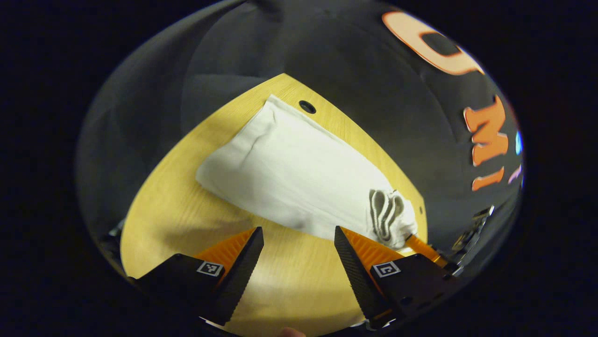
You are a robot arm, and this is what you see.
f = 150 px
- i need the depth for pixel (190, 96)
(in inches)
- 12in
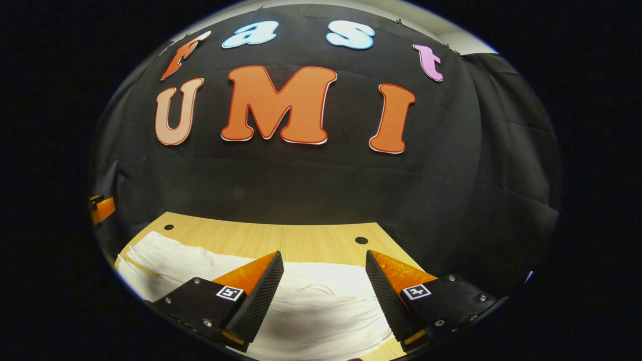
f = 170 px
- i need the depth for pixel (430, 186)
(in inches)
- 27in
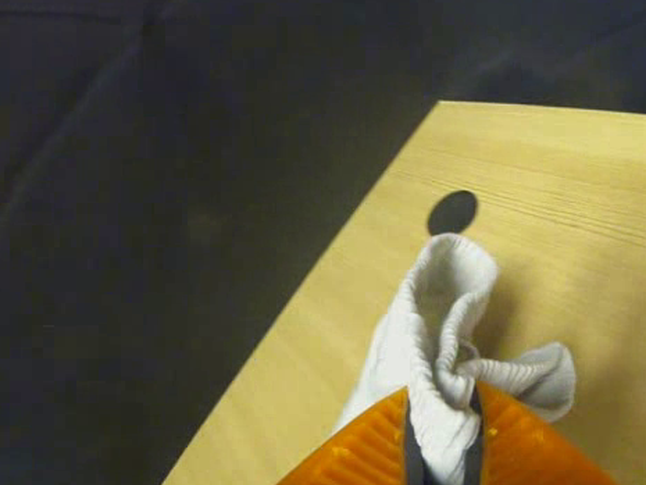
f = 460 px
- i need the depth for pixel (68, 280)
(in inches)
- 15in
